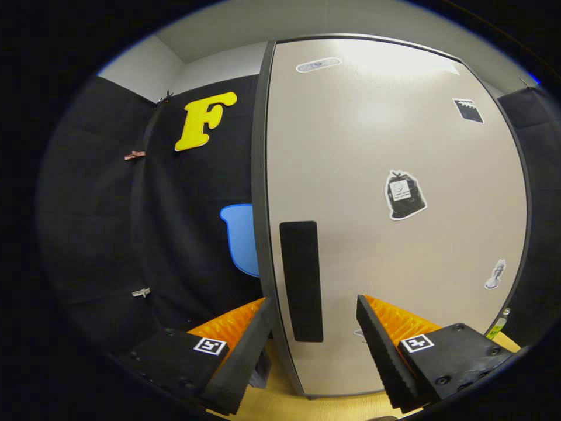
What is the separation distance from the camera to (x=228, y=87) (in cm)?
75.8

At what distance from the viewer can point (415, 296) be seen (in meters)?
0.170

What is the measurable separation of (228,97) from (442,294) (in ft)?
3.481

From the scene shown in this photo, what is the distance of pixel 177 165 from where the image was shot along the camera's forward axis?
751 millimetres

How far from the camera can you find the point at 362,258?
18.7 centimetres

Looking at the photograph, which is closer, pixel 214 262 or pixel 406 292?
pixel 406 292

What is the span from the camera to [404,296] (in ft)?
0.567

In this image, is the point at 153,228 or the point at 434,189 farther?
the point at 153,228

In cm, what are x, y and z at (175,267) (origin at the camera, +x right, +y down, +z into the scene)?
(-41.2, 23.6, 62.0)

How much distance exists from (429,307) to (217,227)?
661 millimetres

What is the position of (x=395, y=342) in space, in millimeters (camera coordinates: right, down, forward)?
(55, 79, 62)

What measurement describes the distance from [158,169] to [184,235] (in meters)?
0.398

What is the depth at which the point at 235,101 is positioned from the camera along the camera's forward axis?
0.740m

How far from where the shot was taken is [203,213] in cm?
68.5

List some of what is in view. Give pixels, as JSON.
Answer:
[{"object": "pale grey room wall", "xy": [141, 67]}]

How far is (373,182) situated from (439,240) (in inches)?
4.65

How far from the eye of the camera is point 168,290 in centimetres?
59.4
